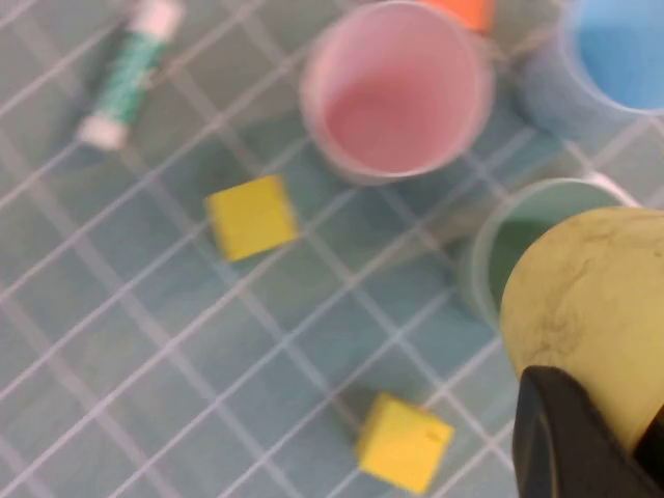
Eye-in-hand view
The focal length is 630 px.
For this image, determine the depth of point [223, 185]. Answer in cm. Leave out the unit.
34.7
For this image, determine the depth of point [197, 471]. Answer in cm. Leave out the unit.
33.7
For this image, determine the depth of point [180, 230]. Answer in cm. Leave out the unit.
34.4
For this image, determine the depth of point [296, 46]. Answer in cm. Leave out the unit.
35.5
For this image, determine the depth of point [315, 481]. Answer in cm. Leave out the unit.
34.0
